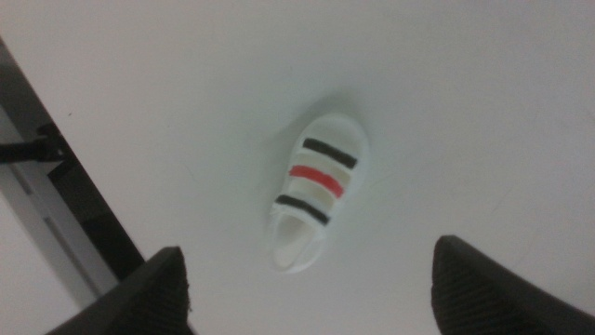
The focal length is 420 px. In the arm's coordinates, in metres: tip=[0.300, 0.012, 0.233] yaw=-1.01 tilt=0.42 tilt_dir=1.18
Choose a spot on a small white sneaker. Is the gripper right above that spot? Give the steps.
Small white sneaker: pixel (329, 154)
Going straight down, the gripper lands at: (374, 191)
Offset right in the image ≈ -0.028 m
Offset up in the image ≈ 0.029 m
Image right, in the arm's axes = (cos(yaw), sin(yaw)) = (cos(-1.01), sin(-1.01)) = (0.532, -0.847)
Image up, in the arm's axes = (-sin(yaw), cos(yaw)) = (0.847, 0.532)
Move = offset right × image right + offset up × image up = -0.028 × (0.532, -0.847) + 0.029 × (0.847, 0.532) = (0.010, 0.039) m
Goal = tip + move = (0.300, 0.012) + (0.010, 0.039) = (0.310, 0.051) m
Length of the move = √(0.010² + 0.039²) = 0.040 m
Lined up (within 0.02 m)? 0.040 ≥ 0.02, so no
